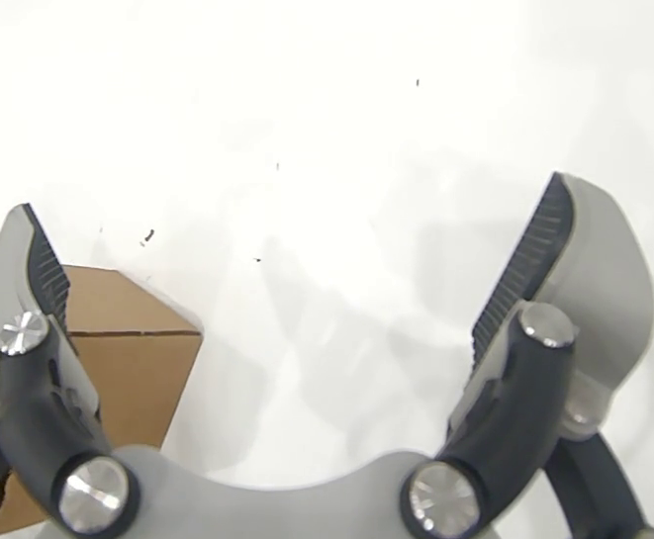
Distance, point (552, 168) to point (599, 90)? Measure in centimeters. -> 3.4 cm
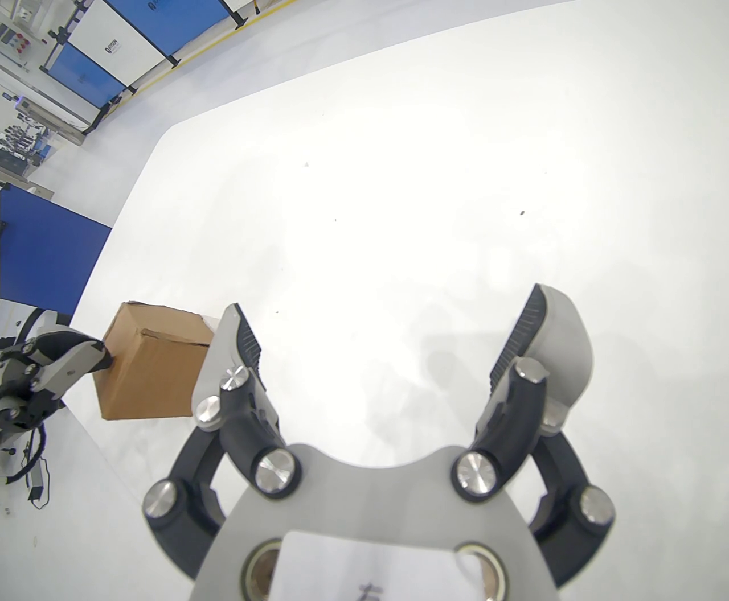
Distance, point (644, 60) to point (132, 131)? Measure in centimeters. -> 476.1 cm
